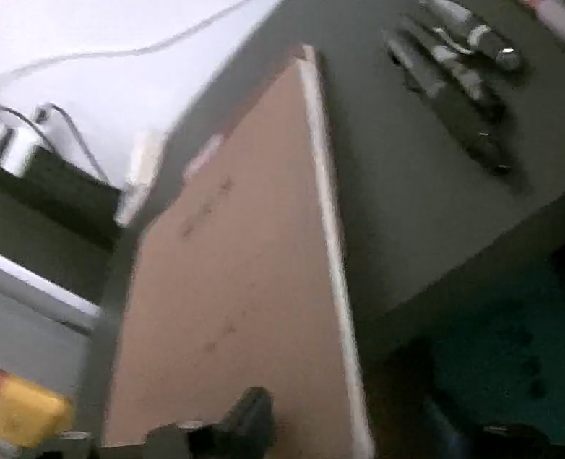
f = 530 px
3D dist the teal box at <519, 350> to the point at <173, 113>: 535 mm.
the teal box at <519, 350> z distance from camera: 239 mm.
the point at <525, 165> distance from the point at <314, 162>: 104 mm.
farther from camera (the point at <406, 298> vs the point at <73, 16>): The point at <73, 16>.
